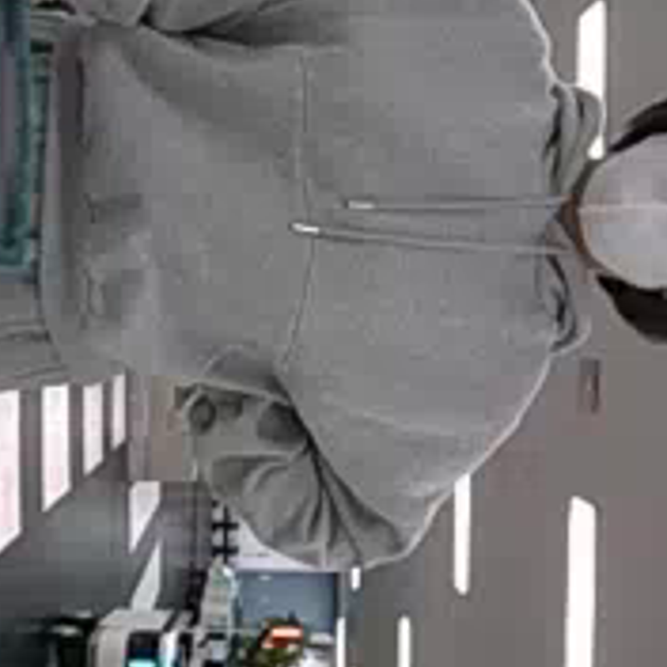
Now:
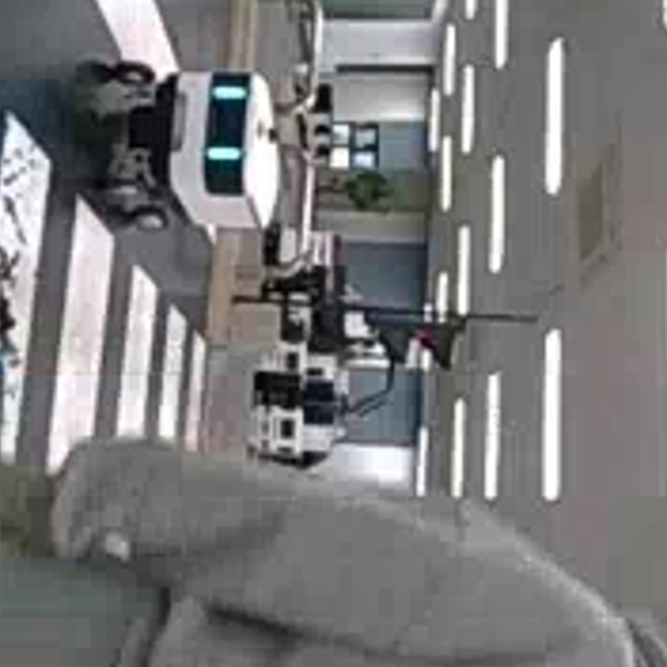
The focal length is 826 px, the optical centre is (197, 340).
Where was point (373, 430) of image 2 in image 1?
hidden
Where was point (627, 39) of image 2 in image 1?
out of view
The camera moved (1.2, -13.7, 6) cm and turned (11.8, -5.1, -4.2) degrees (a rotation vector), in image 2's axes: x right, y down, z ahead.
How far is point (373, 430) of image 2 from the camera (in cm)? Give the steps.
Same point in image 1: hidden, so can't triangulate
Depth ≈ 1115.2 cm
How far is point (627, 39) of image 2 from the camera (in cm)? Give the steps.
Same point in image 1: out of view, so can't triangulate
Depth ≈ 524.9 cm
